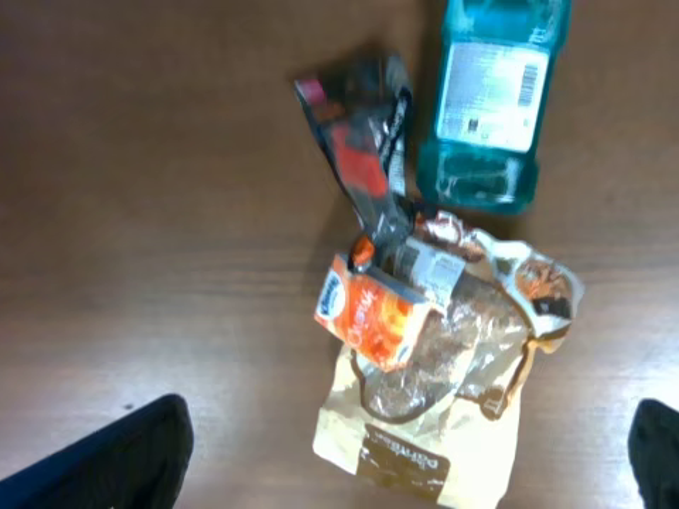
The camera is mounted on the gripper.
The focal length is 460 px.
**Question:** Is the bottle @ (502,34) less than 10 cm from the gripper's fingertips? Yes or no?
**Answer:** no

